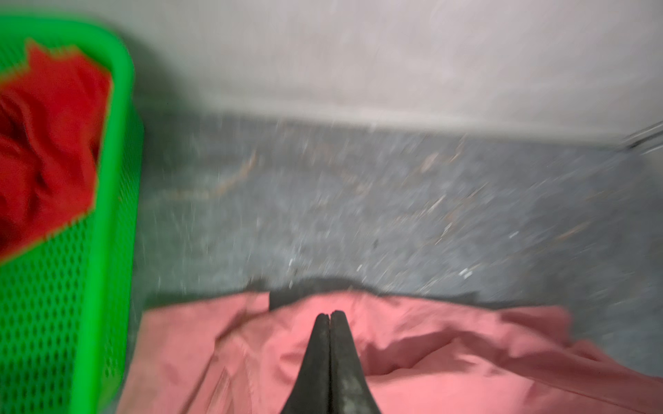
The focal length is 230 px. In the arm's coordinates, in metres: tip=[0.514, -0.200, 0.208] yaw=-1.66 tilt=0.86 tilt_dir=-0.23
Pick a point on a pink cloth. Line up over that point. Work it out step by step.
Pink cloth: at (447, 357)
Where the gripper would land: (302, 312)
Offset right in the image ≈ 0.162 m
Offset up in the image ≈ -0.044 m
Image right, in the arm's axes = (cos(yaw), sin(yaw)) = (cos(-1.66), sin(-1.66)) = (-0.089, -0.996)
Image up, in the arm's axes = (-sin(yaw), cos(yaw)) = (0.996, -0.089)
Move = offset right · image right + offset up · image up = 0.162 · (-0.089, -0.996) + (-0.044) · (0.996, -0.089) = (-0.058, -0.157) m
Goal = tip + move = (0.514, -0.200) + (-0.058, -0.157) = (0.456, -0.357) m
Distance to move = √((-0.058)² + (-0.157)²) = 0.167 m
Lined up before moving (within 0.02 m)? 0.167 ≥ 0.02, so no
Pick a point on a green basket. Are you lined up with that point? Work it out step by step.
Green basket: at (65, 285)
Where the gripper would land: (302, 312)
Offset right in the image ≈ -0.237 m
Offset up in the image ≈ 0.026 m
Image right, in the arm's axes = (cos(yaw), sin(yaw)) = (cos(-1.66), sin(-1.66)) = (-0.089, -0.996)
Image up, in the arm's axes = (-sin(yaw), cos(yaw)) = (0.996, -0.089)
Move = offset right · image right + offset up · image up = -0.237 · (-0.089, -0.996) + 0.026 · (0.996, -0.089) = (0.047, 0.234) m
Goal = tip + move = (0.514, -0.200) + (0.047, 0.234) = (0.561, 0.034) m
Distance to move = √(0.047² + 0.234²) = 0.239 m
Lined up (within 0.02 m)? 0.239 ≥ 0.02, so no
